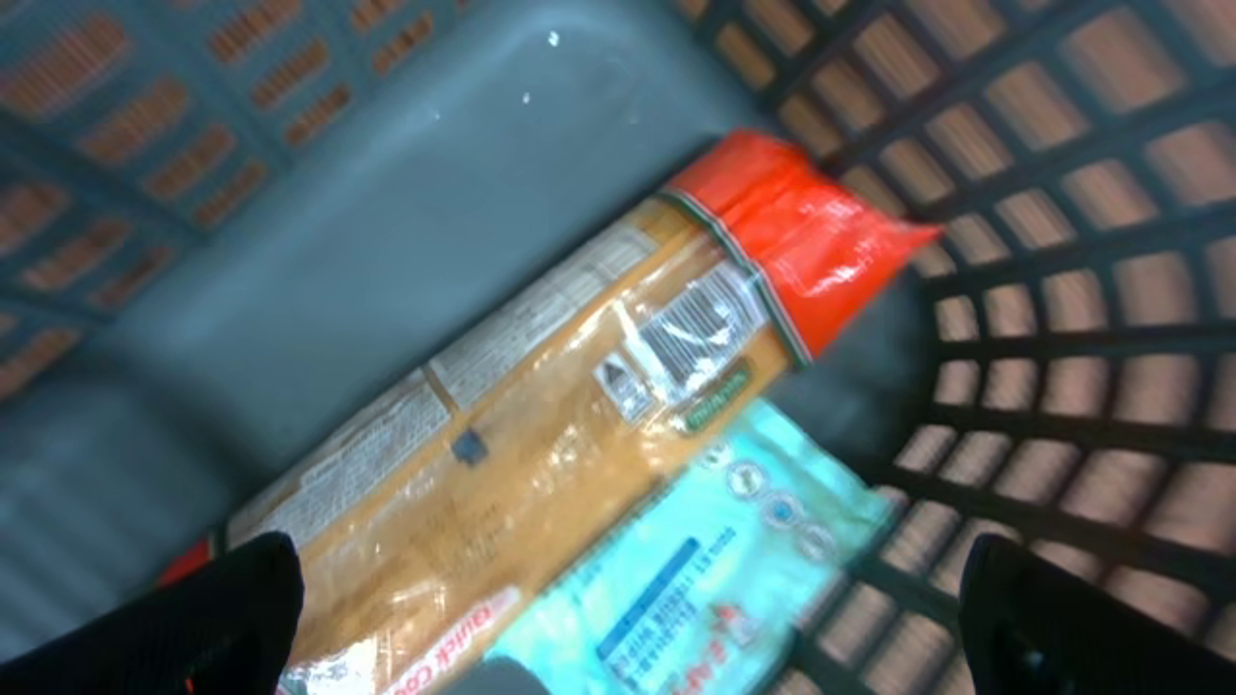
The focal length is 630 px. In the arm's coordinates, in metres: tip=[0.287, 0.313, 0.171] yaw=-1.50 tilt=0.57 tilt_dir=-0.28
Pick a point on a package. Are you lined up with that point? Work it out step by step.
Package: pixel (449, 502)
Going straight down, the gripper lands at: (544, 482)
Offset right in the picture ≈ -0.028 m
Offset up in the picture ≈ -0.006 m
Picture right, in the arm's axes = (cos(yaw), sin(yaw)) = (cos(-1.50), sin(-1.50)) = (0.071, -0.997)
Picture up, in the arm's axes = (-sin(yaw), cos(yaw)) = (0.997, 0.071)
Move = offset right · picture right + offset up · picture up = -0.028 · (0.071, -0.997) + (-0.006) · (0.997, 0.071) = (-0.008, 0.027) m
Goal = tip + move = (0.287, 0.313) + (-0.008, 0.027) = (0.279, 0.340) m
Distance to move = √((-0.008)² + 0.027²) = 0.028 m
Lined up (within 0.02 m)? 0.028 ≥ 0.02, so no
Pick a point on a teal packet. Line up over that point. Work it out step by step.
Teal packet: pixel (667, 616)
Going straight down, the gripper lands at: (544, 482)
Offset right in the picture ≈ 0.044 m
Offset up in the picture ≈ -0.048 m
Picture right, in the arm's axes = (cos(yaw), sin(yaw)) = (cos(-1.50), sin(-1.50)) = (0.071, -0.997)
Picture up, in the arm's axes = (-sin(yaw), cos(yaw)) = (0.997, 0.071)
Move = offset right · picture right + offset up · picture up = 0.044 · (0.071, -0.997) + (-0.048) · (0.997, 0.071) = (-0.045, -0.047) m
Goal = tip + move = (0.287, 0.313) + (-0.045, -0.047) = (0.242, 0.266) m
Distance to move = √((-0.045)² + (-0.047)²) = 0.065 m
Already lined up (within 0.02 m)? 0.065 ≥ 0.02, so no
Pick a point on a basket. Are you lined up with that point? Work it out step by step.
Basket: pixel (1018, 396)
Going straight down, the gripper lands at: (544, 482)
Offset right in the picture ≈ 0.160 m
Offset up in the picture ≈ 0.028 m
Picture right, in the arm's axes = (cos(yaw), sin(yaw)) = (cos(-1.50), sin(-1.50)) = (0.071, -0.997)
Picture up, in the arm's axes = (-sin(yaw), cos(yaw)) = (0.997, 0.071)
Move = offset right · picture right + offset up · picture up = 0.160 · (0.071, -0.997) + 0.028 · (0.997, 0.071) = (0.039, -0.158) m
Goal = tip + move = (0.287, 0.313) + (0.039, -0.158) = (0.326, 0.155) m
Distance to move = √(0.039² + (-0.158)²) = 0.163 m
Lined up (within 0.02 m)? 0.163 ≥ 0.02, so no
